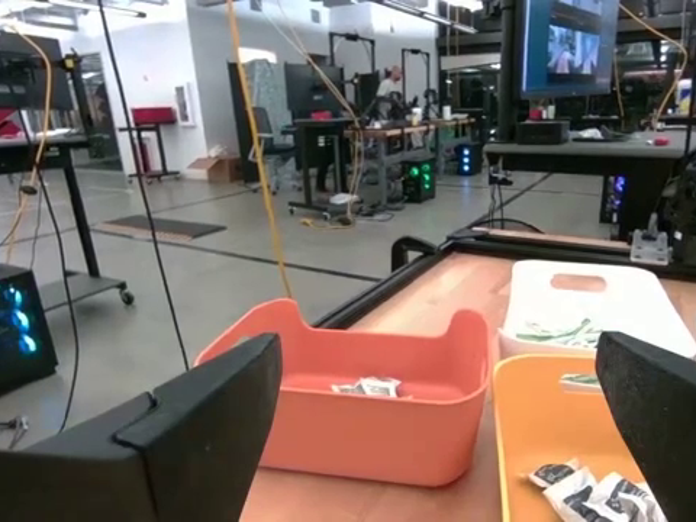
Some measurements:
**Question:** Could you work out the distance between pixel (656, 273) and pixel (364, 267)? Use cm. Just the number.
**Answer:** 210.9

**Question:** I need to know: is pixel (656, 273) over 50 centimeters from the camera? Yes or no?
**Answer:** yes

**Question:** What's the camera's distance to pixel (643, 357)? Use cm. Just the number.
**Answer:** 8.4

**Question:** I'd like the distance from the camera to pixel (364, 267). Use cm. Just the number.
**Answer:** 273.2

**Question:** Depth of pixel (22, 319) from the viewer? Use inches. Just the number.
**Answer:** 73.7

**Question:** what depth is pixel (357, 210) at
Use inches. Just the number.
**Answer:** 148.3

